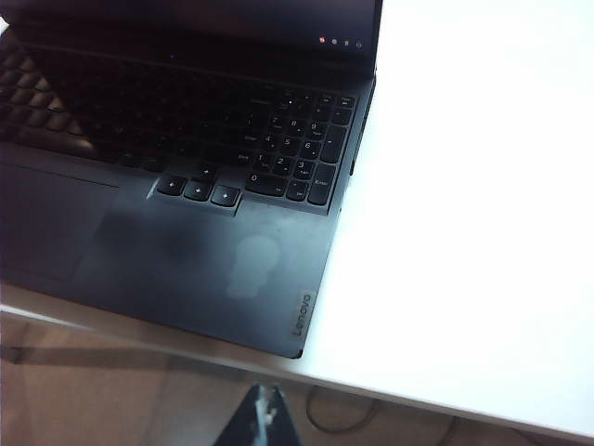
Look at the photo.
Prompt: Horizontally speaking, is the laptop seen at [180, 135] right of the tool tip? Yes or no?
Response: no

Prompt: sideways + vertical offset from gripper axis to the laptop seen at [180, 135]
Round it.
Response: left: 0.09 metres / down: 0.03 metres

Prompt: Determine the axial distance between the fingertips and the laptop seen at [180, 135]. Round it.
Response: 0.25 metres

